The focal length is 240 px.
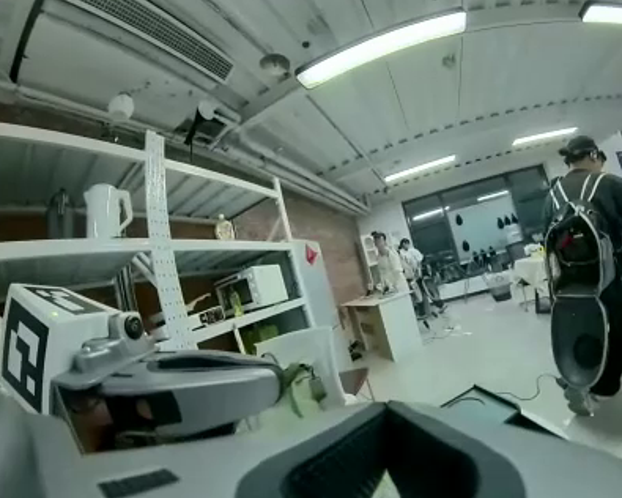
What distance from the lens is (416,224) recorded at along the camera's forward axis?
4.25m

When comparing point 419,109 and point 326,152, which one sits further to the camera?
point 326,152

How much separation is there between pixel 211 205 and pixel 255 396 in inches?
73.25

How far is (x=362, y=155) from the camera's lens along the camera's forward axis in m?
3.42

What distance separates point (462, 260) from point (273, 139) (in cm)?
362.3

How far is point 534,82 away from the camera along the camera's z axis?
1.79 m

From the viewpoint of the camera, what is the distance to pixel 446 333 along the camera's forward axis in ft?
8.37

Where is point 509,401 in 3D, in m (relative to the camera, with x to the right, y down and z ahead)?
(0.354, 0.283, 0.281)

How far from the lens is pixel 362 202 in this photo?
15.656ft

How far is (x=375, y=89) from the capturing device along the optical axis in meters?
2.19

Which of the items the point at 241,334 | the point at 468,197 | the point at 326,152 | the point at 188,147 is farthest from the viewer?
the point at 468,197

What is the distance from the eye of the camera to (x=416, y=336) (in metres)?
2.40

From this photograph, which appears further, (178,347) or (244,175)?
(244,175)

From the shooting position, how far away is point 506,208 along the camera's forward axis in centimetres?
345.4

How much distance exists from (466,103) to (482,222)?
7.436 feet

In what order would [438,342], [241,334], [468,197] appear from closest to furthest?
1. [241,334]
2. [438,342]
3. [468,197]

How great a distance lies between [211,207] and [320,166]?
87.82 inches

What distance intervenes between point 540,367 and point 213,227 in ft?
9.45

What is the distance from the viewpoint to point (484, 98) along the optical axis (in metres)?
2.23

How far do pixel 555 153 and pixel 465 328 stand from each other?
4.13 metres

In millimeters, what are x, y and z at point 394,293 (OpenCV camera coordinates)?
(966, 523, 2642)

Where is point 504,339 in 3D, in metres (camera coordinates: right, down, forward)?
(1.901, 0.889, 1.734)

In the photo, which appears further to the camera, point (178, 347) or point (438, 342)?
point (438, 342)
